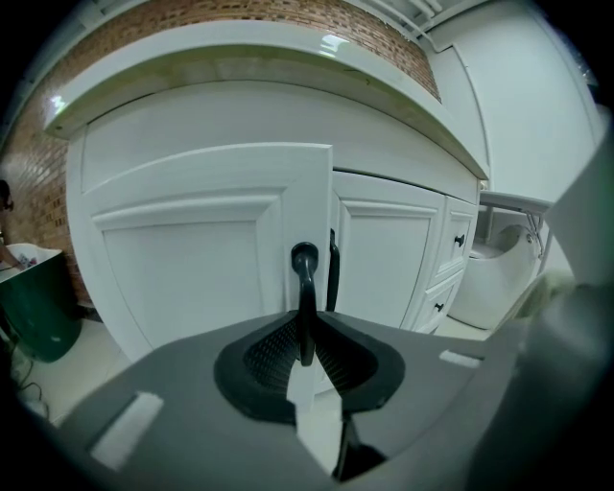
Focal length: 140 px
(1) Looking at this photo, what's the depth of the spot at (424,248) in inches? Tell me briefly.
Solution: Roughly 9.4 inches.
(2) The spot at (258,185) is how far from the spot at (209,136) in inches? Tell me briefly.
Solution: Approximately 2.7 inches.
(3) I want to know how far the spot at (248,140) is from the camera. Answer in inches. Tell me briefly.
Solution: Roughly 4.4 inches.
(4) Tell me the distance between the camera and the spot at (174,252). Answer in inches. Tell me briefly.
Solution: It's 4.7 inches away.
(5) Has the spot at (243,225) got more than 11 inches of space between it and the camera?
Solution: Nope.
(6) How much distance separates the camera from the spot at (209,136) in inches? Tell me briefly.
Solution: Maybe 3.9 inches.
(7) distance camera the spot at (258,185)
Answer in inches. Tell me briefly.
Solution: Close to 5.2 inches.
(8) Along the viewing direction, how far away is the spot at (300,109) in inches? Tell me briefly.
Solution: Looks like 4.6 inches.
